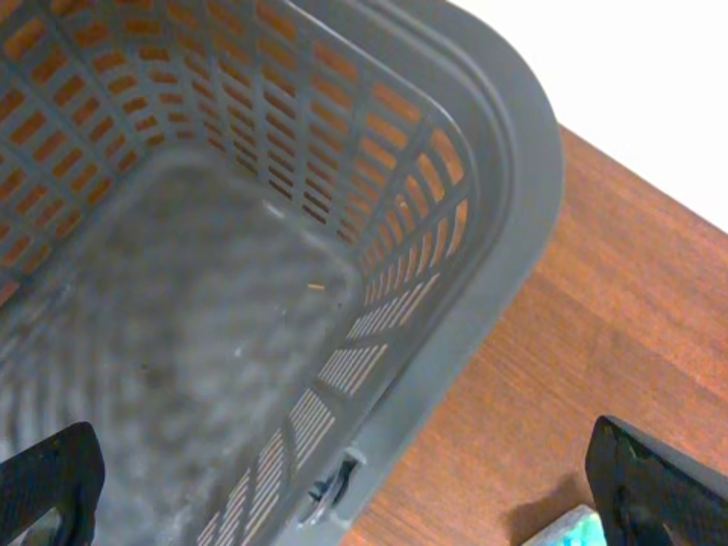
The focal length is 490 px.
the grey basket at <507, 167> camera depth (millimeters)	160
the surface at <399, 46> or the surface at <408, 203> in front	surface at <399, 46>
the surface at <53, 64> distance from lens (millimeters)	289
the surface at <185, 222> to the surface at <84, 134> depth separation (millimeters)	75
